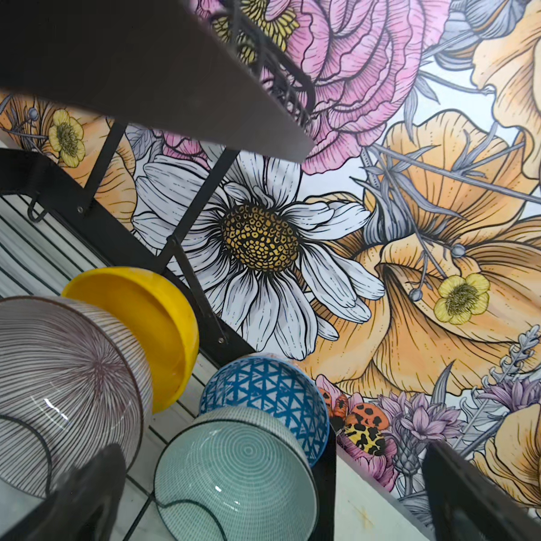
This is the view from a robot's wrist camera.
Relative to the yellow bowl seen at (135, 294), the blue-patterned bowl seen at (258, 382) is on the right in the image.
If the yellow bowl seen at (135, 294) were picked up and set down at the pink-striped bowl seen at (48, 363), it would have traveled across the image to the left.
